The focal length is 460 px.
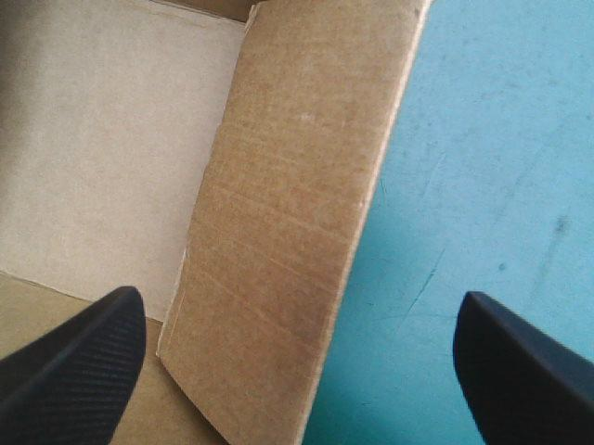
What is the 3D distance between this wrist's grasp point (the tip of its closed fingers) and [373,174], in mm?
49

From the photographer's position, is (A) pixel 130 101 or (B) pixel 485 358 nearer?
(B) pixel 485 358

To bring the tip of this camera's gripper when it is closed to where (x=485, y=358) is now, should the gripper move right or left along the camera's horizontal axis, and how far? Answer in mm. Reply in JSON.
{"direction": "right", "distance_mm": 42}

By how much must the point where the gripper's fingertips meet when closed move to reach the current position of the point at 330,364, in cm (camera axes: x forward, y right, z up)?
(13.7, 1.8, -6.0)

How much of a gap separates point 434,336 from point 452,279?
33 millimetres

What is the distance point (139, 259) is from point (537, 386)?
8.90 inches

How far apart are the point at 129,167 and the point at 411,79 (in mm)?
167

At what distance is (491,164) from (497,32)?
70 millimetres

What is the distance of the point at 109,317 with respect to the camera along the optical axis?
0.100 metres

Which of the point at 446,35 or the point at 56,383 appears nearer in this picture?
the point at 56,383

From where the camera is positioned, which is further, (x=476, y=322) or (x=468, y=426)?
(x=468, y=426)

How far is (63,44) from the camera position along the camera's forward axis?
0.872 feet

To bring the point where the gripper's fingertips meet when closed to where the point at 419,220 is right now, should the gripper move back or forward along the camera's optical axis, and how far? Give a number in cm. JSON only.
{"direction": "forward", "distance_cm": 13.1}

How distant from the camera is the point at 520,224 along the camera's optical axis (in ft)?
0.817

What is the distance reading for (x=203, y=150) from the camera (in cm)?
26.1

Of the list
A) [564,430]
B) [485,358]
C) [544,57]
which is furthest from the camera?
[544,57]

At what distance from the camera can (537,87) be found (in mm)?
247

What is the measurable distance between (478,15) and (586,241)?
0.439 feet

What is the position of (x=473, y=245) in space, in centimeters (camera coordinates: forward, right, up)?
(25.1, 9.7, -2.4)

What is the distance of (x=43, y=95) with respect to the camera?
0.268 m

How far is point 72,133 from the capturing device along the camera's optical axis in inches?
10.52

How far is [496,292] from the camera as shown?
251mm

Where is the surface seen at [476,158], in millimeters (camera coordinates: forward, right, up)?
(250, 98, 23)

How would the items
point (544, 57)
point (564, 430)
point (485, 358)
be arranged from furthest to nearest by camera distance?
point (544, 57)
point (485, 358)
point (564, 430)

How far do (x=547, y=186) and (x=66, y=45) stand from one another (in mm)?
279

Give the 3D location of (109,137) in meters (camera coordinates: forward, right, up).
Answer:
(0.266, -0.108, 0.037)

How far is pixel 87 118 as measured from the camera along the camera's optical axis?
0.266 m
